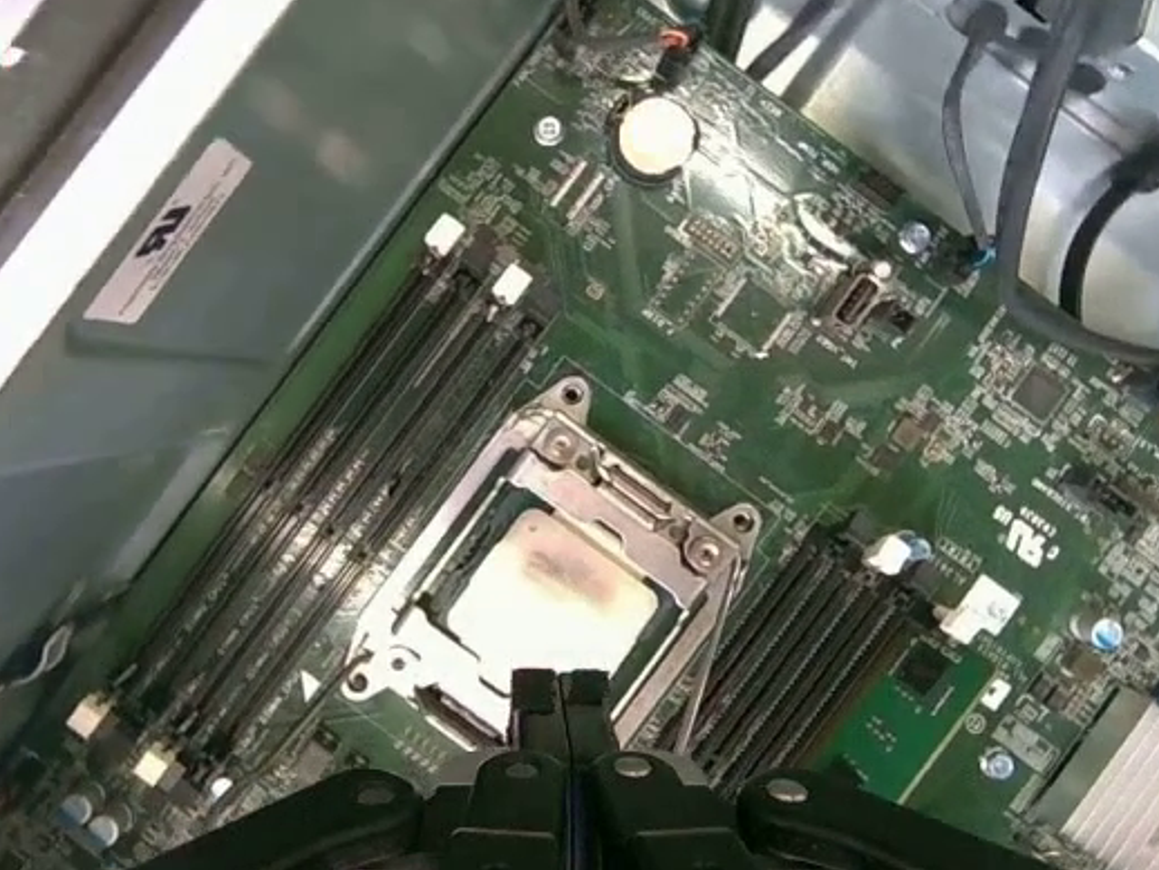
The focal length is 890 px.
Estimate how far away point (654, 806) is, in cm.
10.1
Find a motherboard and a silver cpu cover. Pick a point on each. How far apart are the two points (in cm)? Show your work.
Motherboard: at (674, 412), depth ≈ 23.3 cm
Silver cpu cover: at (560, 560), depth ≈ 22.4 cm
Difference across the image ≈ 4.8 cm
Depth difference = 23.3 - 22.4 = 0.9 cm
Distance = √(difference across the image² + depth difference²) = √(4.8² + 0.9²) = 4.9 cm
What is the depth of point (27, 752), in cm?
23.1
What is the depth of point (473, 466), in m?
0.231
